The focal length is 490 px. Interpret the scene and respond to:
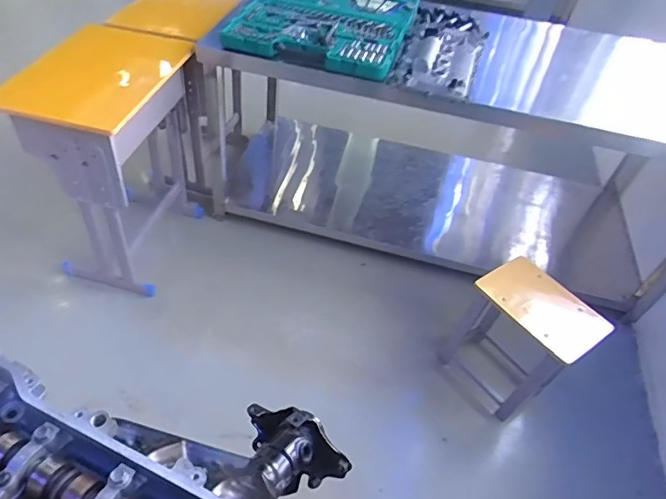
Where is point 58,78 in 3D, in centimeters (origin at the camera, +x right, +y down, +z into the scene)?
(-86.1, -53.5, 147.9)

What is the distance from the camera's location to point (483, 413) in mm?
1655

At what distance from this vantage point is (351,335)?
1.805m

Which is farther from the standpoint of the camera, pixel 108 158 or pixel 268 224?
pixel 268 224

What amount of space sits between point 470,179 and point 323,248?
92.2 centimetres

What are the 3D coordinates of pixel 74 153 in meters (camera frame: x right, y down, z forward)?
(-0.757, -0.281, 1.374)

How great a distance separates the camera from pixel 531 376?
1.768m

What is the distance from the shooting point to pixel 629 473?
5.155 ft

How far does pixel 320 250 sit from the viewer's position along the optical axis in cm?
205.9

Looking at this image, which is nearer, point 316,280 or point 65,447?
point 65,447

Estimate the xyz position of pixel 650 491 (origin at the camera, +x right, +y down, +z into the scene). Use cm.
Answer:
(95.7, 73.7, 153.8)

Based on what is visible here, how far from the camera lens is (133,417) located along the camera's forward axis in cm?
144.1

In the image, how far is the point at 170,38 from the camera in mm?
1553

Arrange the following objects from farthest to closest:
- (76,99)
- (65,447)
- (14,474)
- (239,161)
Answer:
(239,161) > (76,99) > (65,447) > (14,474)

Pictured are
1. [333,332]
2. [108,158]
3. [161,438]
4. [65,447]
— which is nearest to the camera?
[65,447]

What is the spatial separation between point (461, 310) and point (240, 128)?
4.726ft

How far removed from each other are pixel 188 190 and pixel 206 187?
0.296 feet

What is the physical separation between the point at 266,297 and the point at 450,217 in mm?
946

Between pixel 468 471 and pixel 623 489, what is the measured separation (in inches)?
18.20

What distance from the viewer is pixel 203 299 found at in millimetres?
2008

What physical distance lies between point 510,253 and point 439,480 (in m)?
1.031

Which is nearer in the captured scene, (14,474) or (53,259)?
(14,474)

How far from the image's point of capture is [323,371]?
5.773 ft
